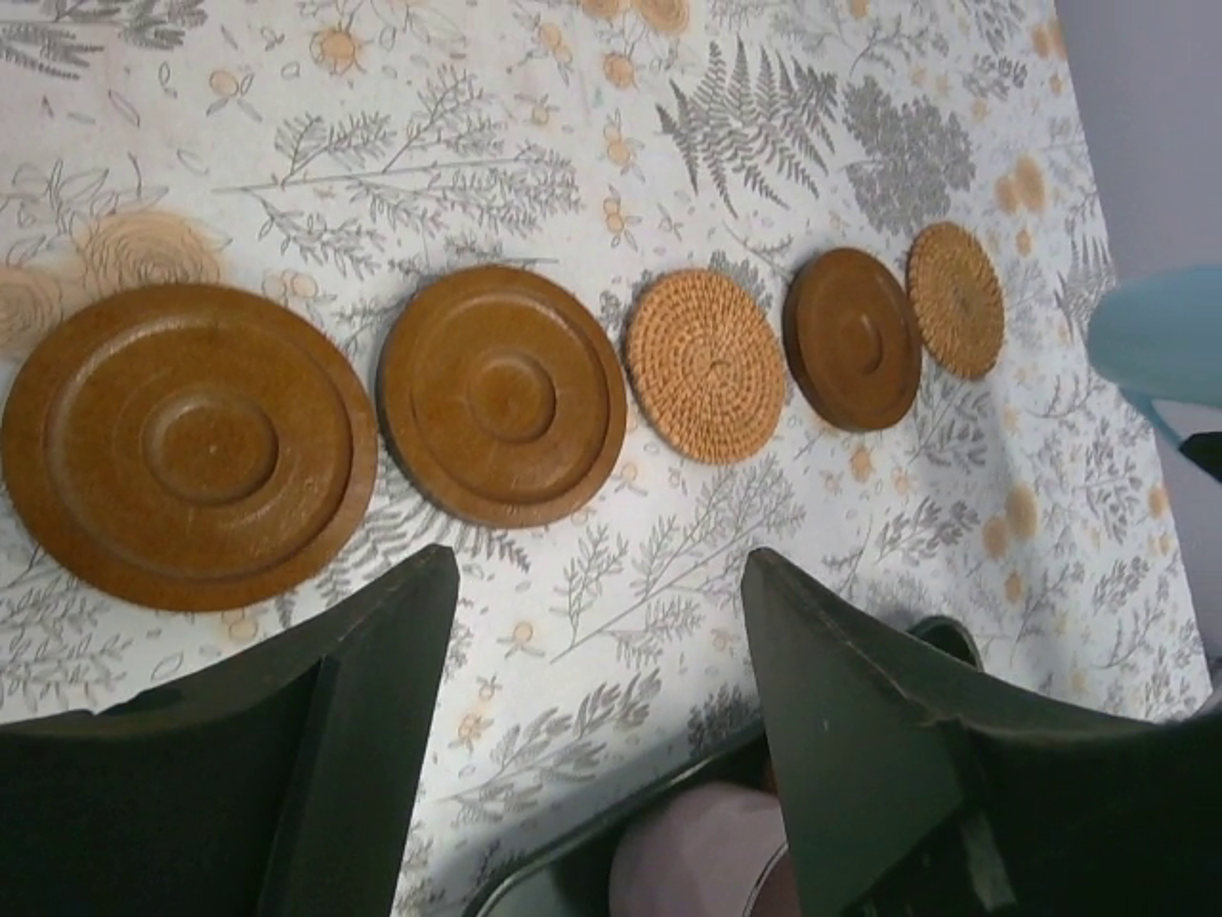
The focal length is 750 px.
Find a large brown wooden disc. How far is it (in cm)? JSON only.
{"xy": [850, 323], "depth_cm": 43.4}
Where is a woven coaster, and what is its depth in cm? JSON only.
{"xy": [707, 367], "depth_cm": 36.9}
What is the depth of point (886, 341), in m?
0.447
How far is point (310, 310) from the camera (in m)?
0.275
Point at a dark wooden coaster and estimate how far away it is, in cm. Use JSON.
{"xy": [188, 438], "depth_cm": 24.4}
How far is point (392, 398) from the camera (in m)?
0.277
